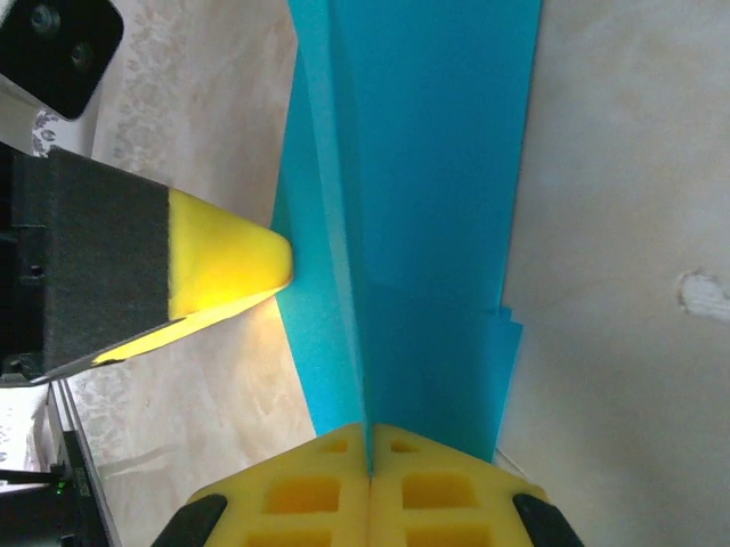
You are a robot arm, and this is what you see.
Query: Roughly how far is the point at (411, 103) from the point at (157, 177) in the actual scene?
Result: approx. 23.9 cm
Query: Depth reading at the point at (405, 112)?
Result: approx. 10.3 cm
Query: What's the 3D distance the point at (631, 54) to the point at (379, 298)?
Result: approx. 6.7 cm
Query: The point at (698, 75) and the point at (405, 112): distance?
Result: approx. 5.6 cm
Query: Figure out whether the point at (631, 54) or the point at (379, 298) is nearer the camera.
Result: the point at (631, 54)
